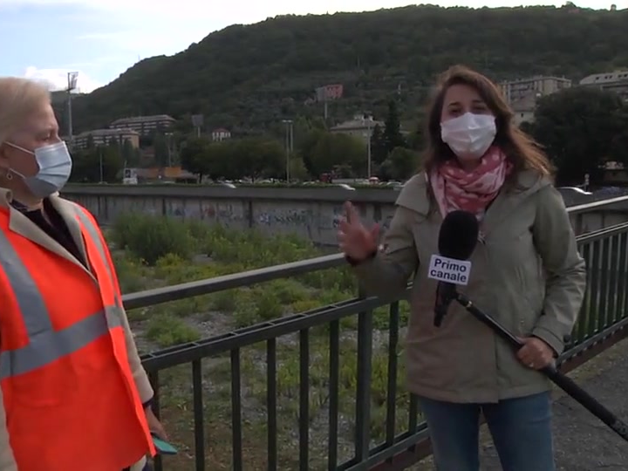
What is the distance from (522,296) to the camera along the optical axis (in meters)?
2.36

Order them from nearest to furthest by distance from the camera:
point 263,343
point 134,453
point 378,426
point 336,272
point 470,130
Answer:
1. point 134,453
2. point 470,130
3. point 263,343
4. point 378,426
5. point 336,272

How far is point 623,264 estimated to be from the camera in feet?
18.1

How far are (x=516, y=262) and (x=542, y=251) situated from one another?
14 cm

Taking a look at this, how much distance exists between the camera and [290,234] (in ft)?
117

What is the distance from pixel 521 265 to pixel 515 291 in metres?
0.08

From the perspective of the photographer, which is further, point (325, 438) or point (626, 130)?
point (626, 130)

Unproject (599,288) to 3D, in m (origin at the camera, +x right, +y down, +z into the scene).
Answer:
(1.93, 0.36, 5.25)

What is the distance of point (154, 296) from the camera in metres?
2.30

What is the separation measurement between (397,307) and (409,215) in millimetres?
1135

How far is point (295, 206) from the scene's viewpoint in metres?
48.9

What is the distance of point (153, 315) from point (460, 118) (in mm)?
13194

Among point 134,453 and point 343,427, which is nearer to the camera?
point 134,453

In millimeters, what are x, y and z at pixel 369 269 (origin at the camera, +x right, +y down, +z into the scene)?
(173, 105, 2413)

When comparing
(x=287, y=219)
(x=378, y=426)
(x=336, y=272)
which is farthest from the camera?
(x=287, y=219)

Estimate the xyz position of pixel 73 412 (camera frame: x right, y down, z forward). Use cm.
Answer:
(-53, 39, 169)

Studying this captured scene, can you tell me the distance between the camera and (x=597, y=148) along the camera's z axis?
5852 cm

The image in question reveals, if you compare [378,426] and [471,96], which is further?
[378,426]

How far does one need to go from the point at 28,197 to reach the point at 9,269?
0.84 ft

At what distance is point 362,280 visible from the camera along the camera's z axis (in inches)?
98.1

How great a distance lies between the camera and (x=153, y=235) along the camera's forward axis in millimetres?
30248

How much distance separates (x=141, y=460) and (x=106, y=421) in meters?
0.22

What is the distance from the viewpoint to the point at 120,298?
2055mm
